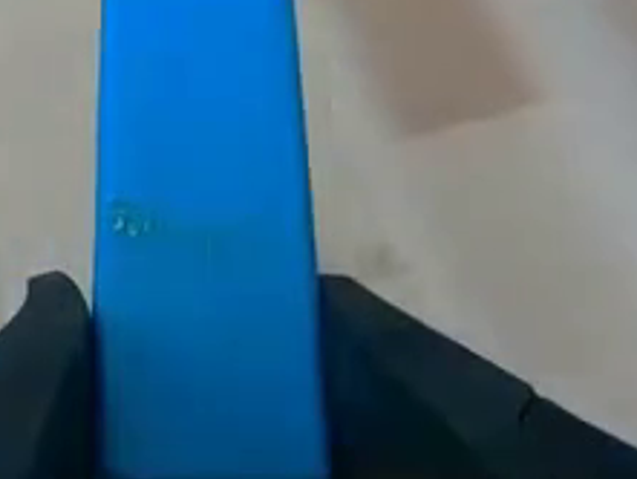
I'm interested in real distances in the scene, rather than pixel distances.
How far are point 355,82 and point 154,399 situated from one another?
13.1cm

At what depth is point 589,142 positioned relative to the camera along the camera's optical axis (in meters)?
0.225

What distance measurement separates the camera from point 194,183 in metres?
0.102

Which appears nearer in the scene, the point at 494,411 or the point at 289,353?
the point at 494,411

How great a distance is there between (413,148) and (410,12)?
0.120 feet

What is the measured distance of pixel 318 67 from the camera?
0.688 ft

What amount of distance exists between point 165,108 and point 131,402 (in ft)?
0.110

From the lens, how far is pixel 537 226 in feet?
0.695

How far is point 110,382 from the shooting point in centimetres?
9.3

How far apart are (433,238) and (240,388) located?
0.368 ft

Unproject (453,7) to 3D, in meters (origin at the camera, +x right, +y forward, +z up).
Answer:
(0.031, 0.229, 0.055)

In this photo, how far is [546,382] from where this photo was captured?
19.8 centimetres

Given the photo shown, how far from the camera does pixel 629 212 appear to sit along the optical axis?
8.70 inches

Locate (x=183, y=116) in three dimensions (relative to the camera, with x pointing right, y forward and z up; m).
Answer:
(-0.016, 0.105, 0.014)

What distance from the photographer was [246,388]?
96 millimetres

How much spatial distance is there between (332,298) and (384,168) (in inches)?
4.15

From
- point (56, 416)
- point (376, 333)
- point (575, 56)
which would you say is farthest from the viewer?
point (575, 56)

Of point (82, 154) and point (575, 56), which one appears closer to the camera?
point (82, 154)

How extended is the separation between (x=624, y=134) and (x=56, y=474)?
0.609 ft

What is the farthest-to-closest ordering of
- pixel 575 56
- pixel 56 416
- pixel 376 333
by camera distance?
pixel 575 56
pixel 376 333
pixel 56 416

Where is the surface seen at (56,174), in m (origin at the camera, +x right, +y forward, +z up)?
(-0.052, 0.180, 0.013)

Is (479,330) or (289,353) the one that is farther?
(479,330)

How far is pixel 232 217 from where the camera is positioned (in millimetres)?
102
